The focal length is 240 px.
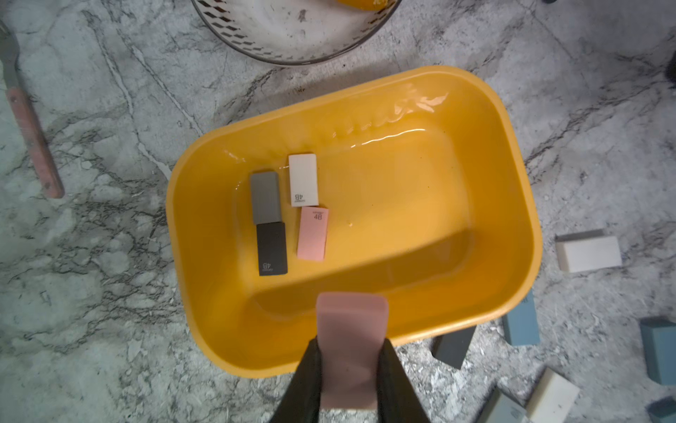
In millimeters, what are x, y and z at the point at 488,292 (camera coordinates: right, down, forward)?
(100, 50, 165)

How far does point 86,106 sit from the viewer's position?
9.50 inches

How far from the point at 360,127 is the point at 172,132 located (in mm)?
189

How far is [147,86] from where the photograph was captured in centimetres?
23.8

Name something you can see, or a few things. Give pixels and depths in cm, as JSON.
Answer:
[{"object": "yellow storage box", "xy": [520, 175], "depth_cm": 15.1}, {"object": "pink eraser", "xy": [351, 330], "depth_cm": 8.0}]

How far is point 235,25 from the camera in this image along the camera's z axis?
0.216 metres

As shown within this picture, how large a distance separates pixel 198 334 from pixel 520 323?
0.826ft

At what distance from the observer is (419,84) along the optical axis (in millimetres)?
169

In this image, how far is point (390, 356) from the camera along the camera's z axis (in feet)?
0.259

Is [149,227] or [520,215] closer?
[520,215]

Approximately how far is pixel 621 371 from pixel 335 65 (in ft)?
1.185

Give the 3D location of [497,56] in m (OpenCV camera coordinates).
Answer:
(0.139, -0.137, 0.216)

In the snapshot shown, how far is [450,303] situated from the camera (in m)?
0.173

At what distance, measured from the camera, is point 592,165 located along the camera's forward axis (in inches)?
8.23

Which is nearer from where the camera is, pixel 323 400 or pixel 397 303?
pixel 323 400

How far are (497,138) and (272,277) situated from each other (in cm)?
20.8

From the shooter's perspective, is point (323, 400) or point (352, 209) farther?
point (352, 209)

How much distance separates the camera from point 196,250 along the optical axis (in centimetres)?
17.6
